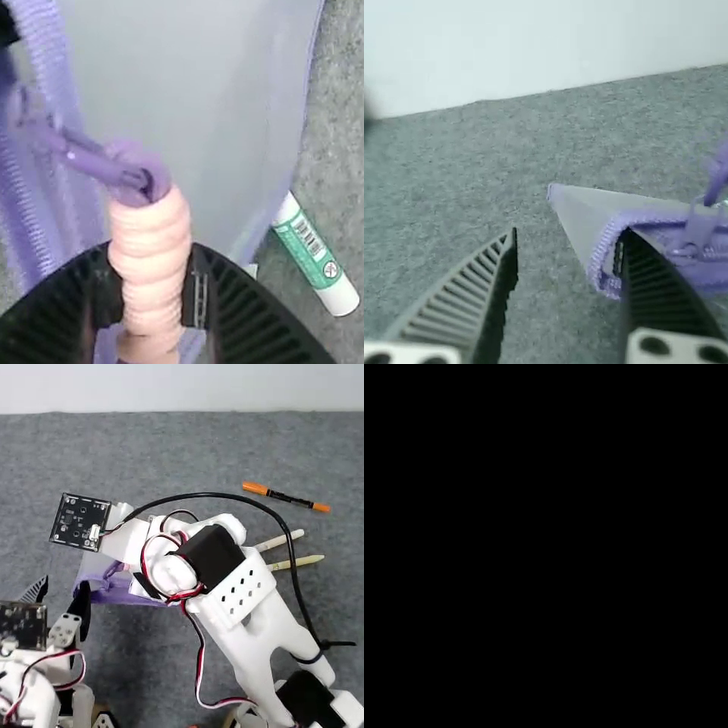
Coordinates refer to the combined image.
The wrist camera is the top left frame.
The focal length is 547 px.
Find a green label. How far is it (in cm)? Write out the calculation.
Position in the image: (315, 256)
Edge pixels: (289, 221), (331, 284)
Span in the image = sqrt((331 - 289)^2 + (284 - 221)^2) = 76 px
True span ≈ 4.6 cm
Distance = focal length * true span / span in the image = 547 * 4.6 / 76 = 33.1 cm
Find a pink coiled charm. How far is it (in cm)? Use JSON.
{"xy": [148, 231], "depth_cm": 11.7}
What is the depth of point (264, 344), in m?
0.097
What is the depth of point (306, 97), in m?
0.332
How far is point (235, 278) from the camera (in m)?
0.118
